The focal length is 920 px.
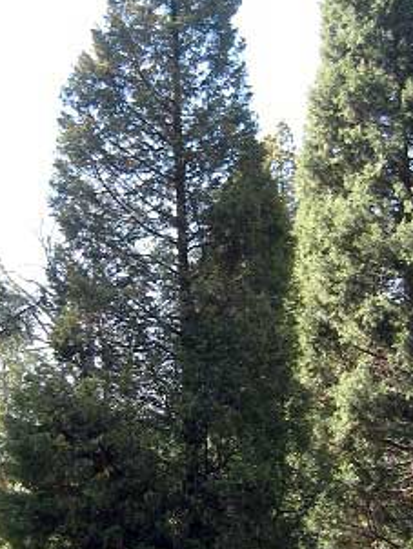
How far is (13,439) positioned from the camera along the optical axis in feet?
21.8

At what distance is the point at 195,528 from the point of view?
6.82 metres

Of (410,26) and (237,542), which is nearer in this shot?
(237,542)

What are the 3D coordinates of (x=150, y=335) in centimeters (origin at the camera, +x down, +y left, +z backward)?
(51, 47, -761)

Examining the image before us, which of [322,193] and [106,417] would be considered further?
[322,193]

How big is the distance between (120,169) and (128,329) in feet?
5.09

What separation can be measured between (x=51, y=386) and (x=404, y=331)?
5.56 m

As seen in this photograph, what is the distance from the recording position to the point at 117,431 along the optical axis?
6.83 m

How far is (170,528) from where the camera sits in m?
6.70

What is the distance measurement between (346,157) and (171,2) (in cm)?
433

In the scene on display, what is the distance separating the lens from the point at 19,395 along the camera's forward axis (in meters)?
6.83

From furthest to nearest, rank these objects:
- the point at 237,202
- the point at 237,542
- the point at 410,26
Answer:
the point at 410,26, the point at 237,202, the point at 237,542

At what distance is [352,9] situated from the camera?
1248cm

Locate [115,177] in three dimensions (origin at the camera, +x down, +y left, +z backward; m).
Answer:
(-0.86, 0.81, -8.27)

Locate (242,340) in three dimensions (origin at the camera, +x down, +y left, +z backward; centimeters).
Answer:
(52, -29, -724)

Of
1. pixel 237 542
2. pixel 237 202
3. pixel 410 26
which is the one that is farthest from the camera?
pixel 410 26

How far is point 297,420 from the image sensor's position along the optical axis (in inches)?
290

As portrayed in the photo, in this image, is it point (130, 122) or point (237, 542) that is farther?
point (130, 122)

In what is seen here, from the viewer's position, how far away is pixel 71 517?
21.5 feet

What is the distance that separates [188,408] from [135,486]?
711 millimetres

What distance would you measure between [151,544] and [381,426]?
5.04 metres

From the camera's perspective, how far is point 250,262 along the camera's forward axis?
7.77 m

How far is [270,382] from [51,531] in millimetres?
2022
